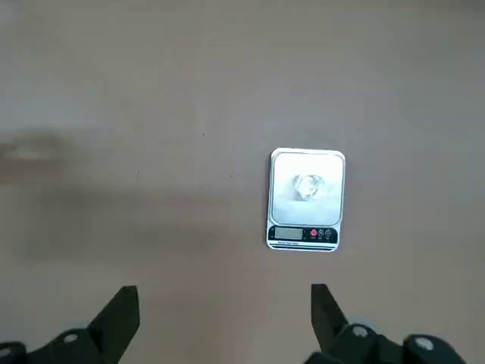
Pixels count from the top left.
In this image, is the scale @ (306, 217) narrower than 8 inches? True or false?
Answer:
true
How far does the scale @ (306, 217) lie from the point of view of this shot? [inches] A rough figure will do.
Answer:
23 inches
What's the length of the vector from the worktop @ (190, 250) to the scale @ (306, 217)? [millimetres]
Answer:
247 millimetres
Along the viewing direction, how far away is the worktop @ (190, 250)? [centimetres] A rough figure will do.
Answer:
61 centimetres
